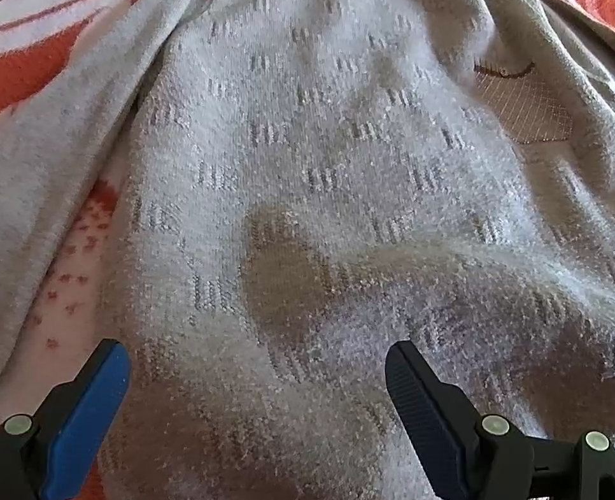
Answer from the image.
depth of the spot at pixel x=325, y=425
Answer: 14.8 cm.
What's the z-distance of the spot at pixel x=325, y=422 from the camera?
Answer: 14.9 cm.
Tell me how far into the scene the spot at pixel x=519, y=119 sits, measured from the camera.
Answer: 28.5 cm.
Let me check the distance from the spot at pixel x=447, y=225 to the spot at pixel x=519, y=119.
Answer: 15.0 cm.
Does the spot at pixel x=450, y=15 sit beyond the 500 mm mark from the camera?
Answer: No.
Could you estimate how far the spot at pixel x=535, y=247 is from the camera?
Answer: 22.1 cm.
